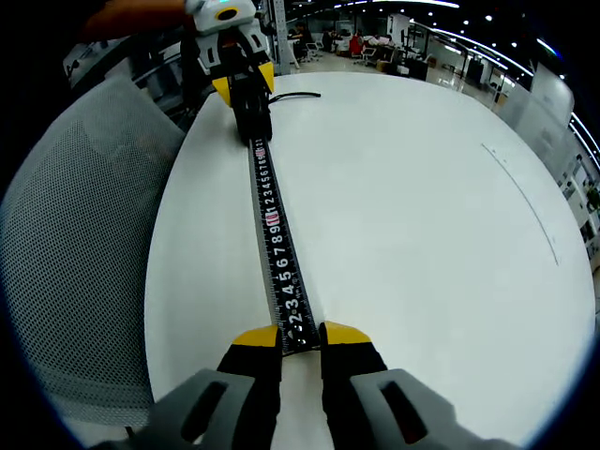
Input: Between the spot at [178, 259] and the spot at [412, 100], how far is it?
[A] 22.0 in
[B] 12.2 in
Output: A
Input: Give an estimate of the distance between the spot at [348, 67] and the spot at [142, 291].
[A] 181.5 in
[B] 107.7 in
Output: A
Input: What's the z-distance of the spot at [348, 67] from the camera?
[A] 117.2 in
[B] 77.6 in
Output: A
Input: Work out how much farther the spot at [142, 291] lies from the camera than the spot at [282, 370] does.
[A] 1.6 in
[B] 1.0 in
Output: A
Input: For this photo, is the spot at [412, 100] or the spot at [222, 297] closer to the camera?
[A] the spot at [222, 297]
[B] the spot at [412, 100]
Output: A
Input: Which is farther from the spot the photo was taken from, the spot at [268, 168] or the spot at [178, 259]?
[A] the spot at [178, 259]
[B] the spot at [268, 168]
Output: B
